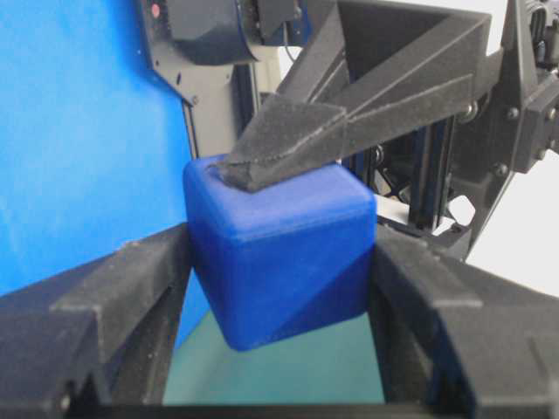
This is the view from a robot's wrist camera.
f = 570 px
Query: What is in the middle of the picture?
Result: a blue block
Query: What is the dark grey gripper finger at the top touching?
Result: The gripper finger is touching the top of the blue block.
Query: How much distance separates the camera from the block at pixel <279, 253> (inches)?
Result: The block at pixel <279, 253> appears at a camera distance of 5.1 inches.
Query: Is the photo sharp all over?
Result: no, parts are blurry
